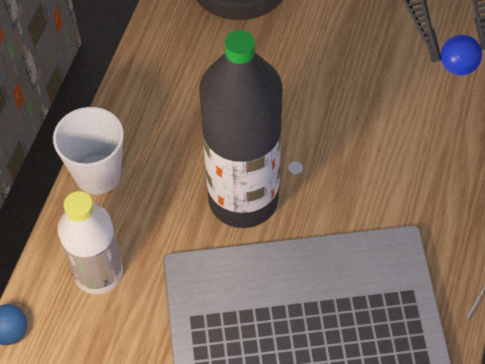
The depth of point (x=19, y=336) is 1.2 m.
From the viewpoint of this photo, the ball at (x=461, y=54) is 1.1 m away.
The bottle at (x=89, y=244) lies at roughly 1.2 m from the camera.
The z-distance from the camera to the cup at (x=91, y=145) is 1.3 m.
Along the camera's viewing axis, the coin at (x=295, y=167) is 1.3 m out.
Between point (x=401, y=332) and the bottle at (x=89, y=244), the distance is 0.4 m.
